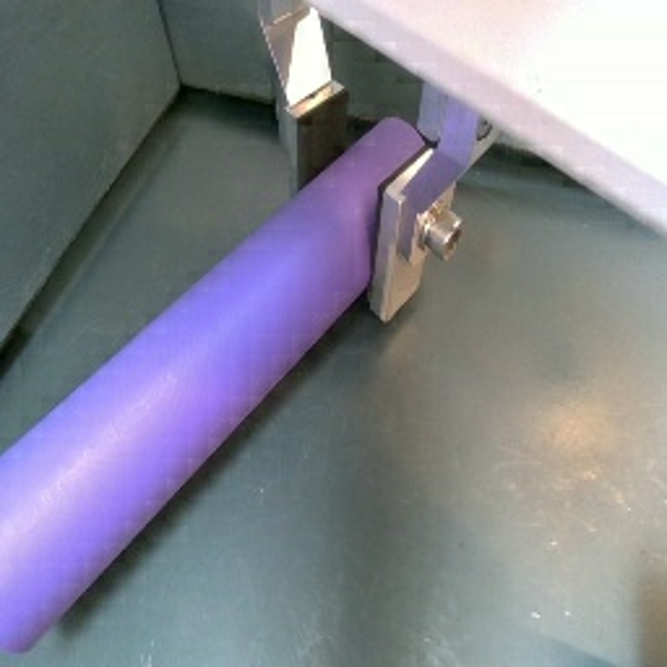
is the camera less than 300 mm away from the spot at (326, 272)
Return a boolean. True
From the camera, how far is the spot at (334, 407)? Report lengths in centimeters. 13.5 cm
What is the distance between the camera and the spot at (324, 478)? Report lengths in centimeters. 12.5 cm
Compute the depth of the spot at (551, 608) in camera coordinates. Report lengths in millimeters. 107 mm
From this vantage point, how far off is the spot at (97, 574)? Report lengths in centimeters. 11.4 cm
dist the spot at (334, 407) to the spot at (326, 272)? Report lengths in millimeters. 33 mm
